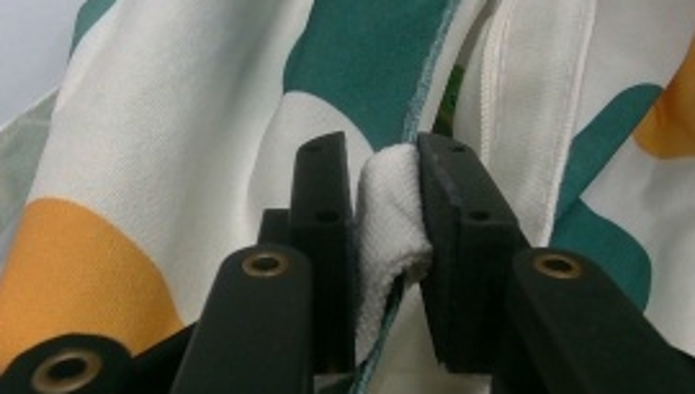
Is it more than 0.05 m from the camera to the surface at (315, 300)?
A. Yes
B. No
A
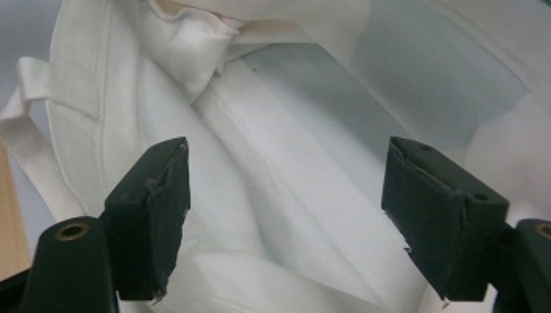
Is it more than 0.1 m from the camera to the surface at (454, 183)?
A. No
B. Yes
A
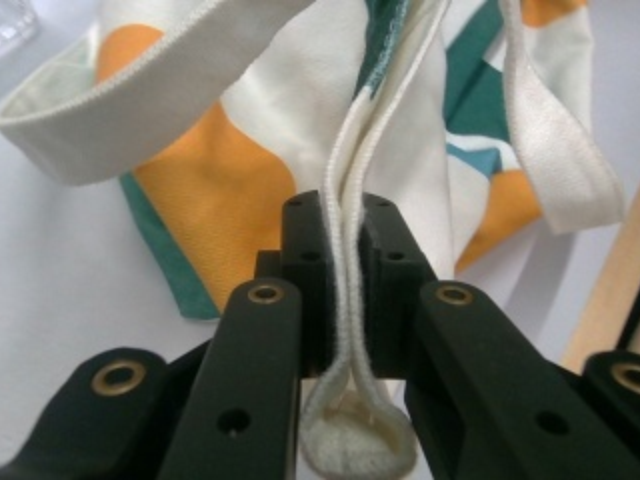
Is it more than 0.061 m from the camera to the surface at (399, 371)?
A. Yes
B. No
A
